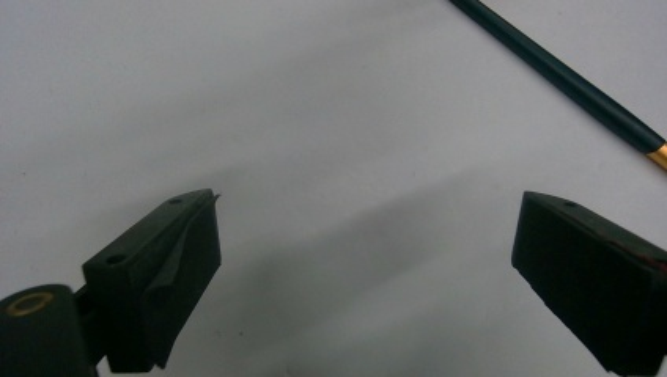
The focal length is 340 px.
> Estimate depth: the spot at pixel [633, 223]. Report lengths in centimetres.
13.2
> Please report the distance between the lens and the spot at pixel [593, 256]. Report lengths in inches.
2.7
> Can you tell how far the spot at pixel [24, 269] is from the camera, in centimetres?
11.0
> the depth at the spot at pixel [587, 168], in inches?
5.3
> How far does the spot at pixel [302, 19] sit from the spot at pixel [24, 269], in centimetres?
13.0
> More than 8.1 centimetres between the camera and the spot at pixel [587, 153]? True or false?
true
